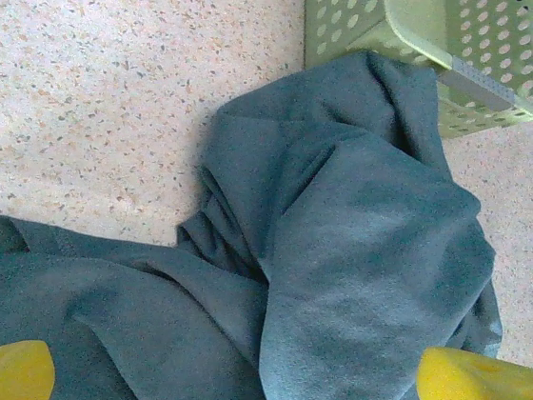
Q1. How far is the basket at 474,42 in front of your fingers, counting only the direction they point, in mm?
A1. 348 mm

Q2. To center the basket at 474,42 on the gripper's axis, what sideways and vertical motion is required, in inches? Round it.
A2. Right by 9 in / up by 3 in

